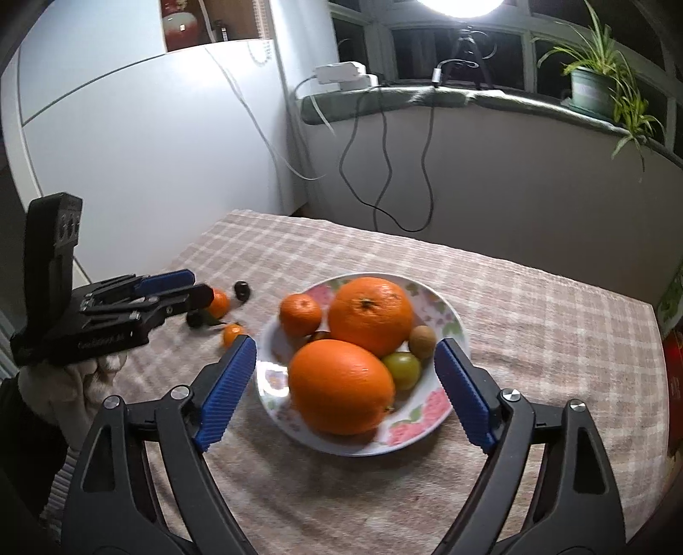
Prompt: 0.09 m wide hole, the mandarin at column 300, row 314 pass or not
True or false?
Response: true

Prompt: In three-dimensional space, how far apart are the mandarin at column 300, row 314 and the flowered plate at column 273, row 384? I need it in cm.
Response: 6.4 cm

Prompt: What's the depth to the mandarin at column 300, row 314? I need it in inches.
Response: 8.5 in

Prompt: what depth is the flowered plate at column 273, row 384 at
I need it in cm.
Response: 19.7 cm

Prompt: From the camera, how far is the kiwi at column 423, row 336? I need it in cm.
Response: 20.1 cm

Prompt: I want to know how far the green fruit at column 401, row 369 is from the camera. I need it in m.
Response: 0.184 m

